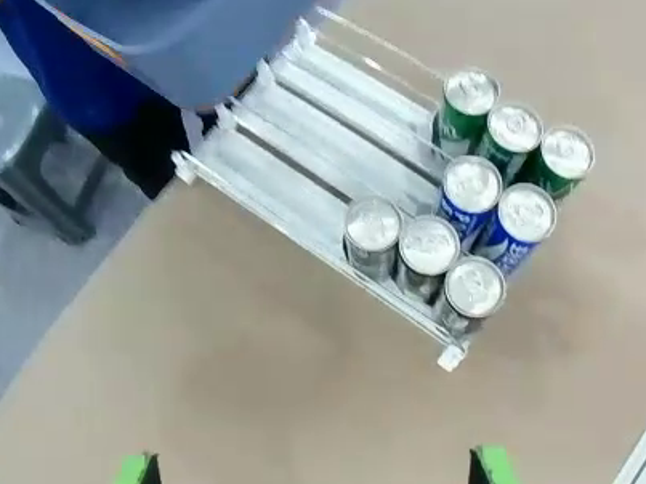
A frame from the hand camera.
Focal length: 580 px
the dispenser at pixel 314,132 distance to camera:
660 millimetres
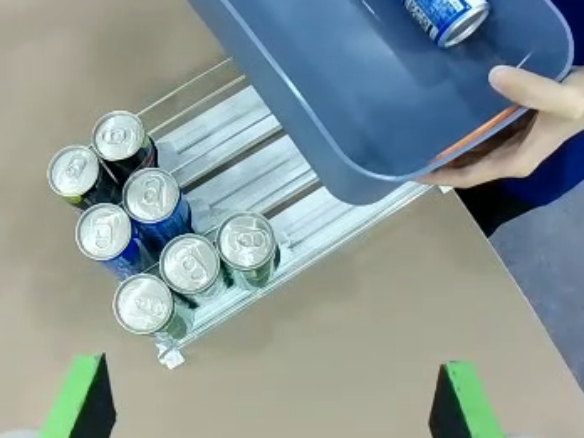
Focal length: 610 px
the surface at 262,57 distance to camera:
380 millimetres
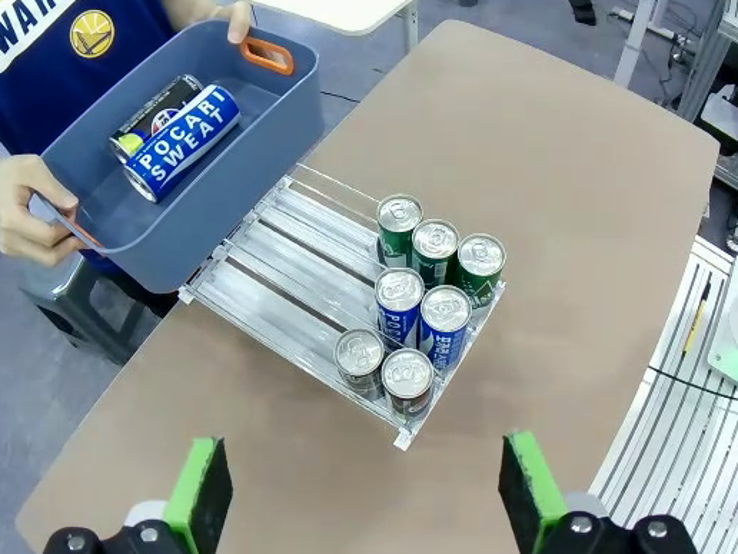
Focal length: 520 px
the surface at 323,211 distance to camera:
747 millimetres
